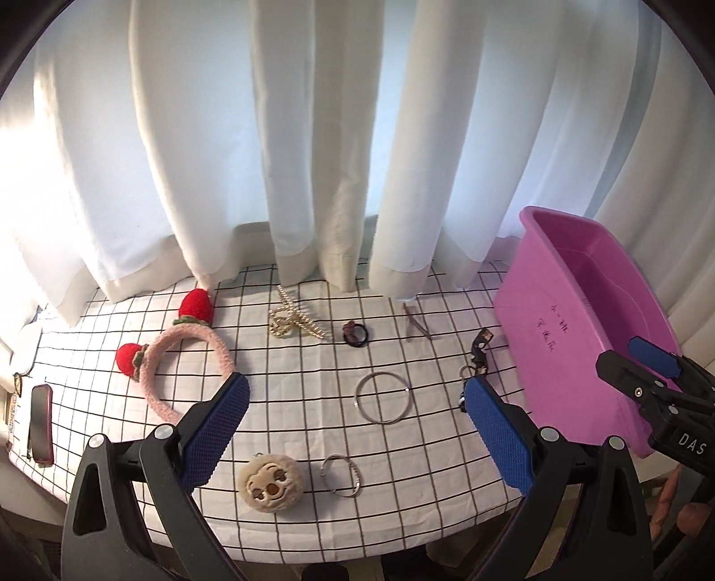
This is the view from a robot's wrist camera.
- Judge whether the pink plastic bin seen at (x=577, y=339) lies more than 10 centimeters away from the camera. Reply YES or NO.
- YES
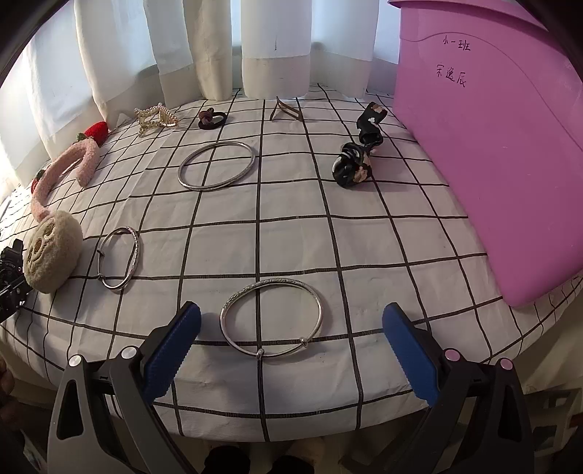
- Judge whether the surface at (x=231, y=167) lies more than 10 centimeters away from the camera. Reply YES or NO.
- YES
